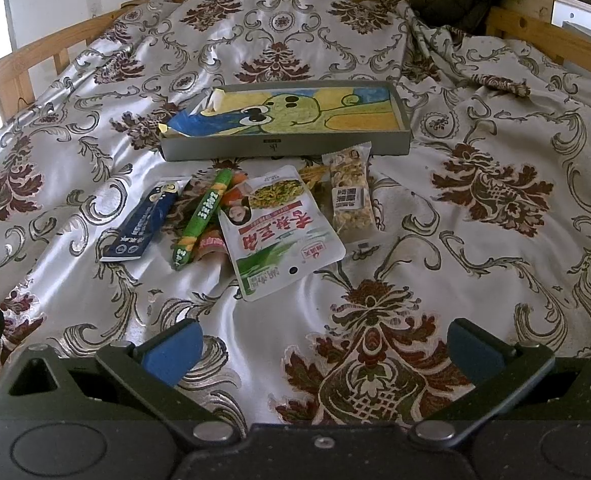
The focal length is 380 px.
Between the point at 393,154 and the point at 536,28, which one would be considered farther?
the point at 536,28

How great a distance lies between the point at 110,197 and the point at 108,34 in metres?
0.781

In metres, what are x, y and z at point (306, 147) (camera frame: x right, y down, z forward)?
(0.014, -0.124, 0.497)

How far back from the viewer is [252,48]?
805mm

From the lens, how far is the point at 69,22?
1180mm

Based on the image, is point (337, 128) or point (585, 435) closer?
point (585, 435)

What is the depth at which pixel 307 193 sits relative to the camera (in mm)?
392

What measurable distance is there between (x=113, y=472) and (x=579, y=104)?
1.809 ft

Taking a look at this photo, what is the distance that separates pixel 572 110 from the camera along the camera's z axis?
37.5 cm

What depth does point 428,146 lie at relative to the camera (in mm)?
521

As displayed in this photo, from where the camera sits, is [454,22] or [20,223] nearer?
[20,223]

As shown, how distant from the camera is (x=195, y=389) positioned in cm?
25.0

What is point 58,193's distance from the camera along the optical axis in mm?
442

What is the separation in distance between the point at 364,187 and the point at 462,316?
0.519 feet

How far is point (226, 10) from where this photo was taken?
0.843 m

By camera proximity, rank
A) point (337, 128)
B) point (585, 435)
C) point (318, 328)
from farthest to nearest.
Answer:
point (337, 128)
point (318, 328)
point (585, 435)

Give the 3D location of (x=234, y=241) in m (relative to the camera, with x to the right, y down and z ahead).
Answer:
(-0.061, 0.001, 0.375)

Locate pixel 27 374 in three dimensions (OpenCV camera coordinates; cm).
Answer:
(-6.2, 3.1, 6.6)

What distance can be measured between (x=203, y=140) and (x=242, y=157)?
62 mm

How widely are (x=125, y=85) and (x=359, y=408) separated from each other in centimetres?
76.0

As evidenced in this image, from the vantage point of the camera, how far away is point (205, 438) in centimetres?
5.4

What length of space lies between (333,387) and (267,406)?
0.049 m

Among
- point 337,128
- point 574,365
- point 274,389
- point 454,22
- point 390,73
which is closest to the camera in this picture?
point 574,365
